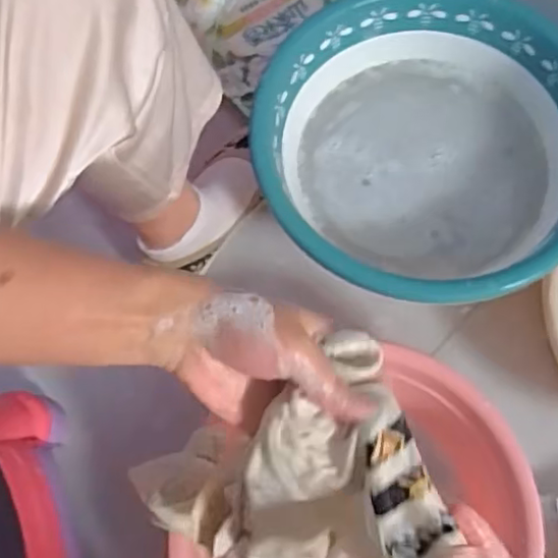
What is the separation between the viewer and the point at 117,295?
339 mm

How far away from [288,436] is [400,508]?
0.07m

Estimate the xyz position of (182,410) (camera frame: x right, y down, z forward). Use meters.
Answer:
(-0.098, 0.136, 0.715)

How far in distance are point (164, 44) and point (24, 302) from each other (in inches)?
6.85

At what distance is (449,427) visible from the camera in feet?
2.09

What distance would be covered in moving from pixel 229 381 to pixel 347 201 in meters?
0.40

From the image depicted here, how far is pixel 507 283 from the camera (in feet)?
1.93

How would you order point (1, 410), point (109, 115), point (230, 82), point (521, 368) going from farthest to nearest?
1. point (230, 82)
2. point (521, 368)
3. point (1, 410)
4. point (109, 115)

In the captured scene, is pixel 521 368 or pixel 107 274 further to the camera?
pixel 521 368

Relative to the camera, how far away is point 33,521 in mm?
591

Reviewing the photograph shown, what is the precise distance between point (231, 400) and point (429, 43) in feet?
1.83

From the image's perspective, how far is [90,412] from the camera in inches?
28.04

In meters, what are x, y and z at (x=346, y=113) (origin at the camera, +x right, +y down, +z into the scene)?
(0.081, -0.197, 0.757)

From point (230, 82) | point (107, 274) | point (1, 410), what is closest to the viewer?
point (107, 274)

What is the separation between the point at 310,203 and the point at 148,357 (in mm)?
390

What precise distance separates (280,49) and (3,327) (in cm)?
45.8

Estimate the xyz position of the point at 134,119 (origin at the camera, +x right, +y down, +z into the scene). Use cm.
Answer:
(-8.8, -9.9, 40.8)

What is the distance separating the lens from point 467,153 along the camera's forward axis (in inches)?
28.64

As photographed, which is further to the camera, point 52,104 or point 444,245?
point 444,245

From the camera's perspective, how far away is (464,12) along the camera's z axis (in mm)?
712

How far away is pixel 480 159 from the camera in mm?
725

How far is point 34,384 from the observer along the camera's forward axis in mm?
714

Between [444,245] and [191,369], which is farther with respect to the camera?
[444,245]
